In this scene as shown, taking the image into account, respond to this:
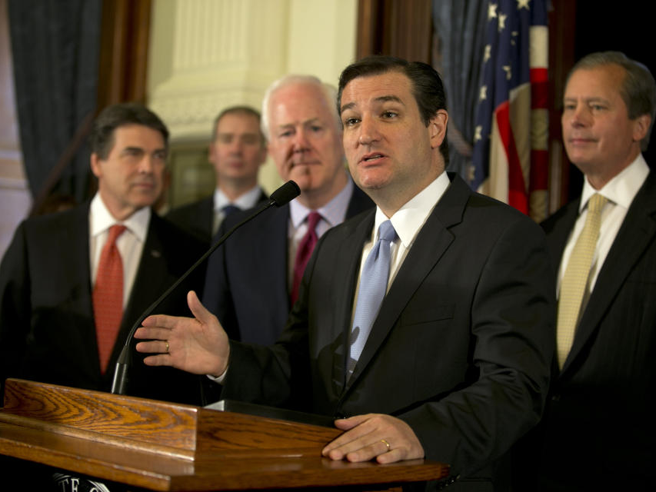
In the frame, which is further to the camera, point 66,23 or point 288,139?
point 66,23

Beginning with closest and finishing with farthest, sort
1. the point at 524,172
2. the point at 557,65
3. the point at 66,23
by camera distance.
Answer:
the point at 524,172 < the point at 557,65 < the point at 66,23

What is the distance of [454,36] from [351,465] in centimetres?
285

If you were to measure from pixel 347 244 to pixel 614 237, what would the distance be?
1.01 metres

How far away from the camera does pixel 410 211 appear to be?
2141 mm

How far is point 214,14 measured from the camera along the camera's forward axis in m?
5.10

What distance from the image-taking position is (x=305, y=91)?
3.24 metres

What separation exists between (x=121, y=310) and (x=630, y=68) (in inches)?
80.7

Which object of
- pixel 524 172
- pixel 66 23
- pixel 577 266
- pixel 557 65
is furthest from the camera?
pixel 66 23

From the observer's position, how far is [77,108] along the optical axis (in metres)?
5.66

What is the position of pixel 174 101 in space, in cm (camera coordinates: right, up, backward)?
(-93, 87, -516)

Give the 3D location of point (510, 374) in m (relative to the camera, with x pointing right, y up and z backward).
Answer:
(0.38, -0.27, -1.77)

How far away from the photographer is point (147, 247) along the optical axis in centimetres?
333

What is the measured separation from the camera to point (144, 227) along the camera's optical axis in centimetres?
340

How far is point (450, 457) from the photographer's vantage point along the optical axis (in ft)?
5.37

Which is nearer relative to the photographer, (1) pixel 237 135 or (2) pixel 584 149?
(2) pixel 584 149

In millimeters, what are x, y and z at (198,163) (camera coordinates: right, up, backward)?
(-776, 497, -5125)

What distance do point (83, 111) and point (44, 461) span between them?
452 centimetres

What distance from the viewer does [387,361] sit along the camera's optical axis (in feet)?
6.31

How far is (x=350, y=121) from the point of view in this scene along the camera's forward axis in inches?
87.6

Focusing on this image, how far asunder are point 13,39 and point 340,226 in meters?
4.23

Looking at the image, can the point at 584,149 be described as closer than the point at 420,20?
Yes

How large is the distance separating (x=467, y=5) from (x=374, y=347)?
2424 millimetres
